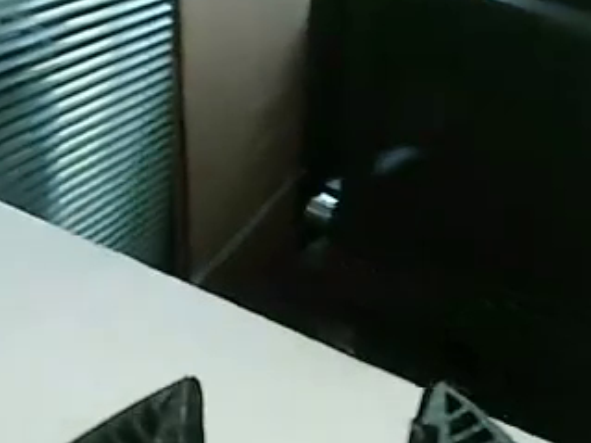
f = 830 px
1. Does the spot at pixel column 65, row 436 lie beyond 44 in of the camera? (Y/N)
N.
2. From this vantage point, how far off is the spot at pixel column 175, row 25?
Depth: 103.9 cm.
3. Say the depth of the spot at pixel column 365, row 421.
Approximately 49.3 cm.
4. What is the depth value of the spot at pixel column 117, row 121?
I'd estimate 109.4 cm.
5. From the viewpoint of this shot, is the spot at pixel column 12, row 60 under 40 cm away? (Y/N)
N.
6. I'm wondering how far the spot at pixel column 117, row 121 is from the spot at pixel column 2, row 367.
Close to 64.7 cm.
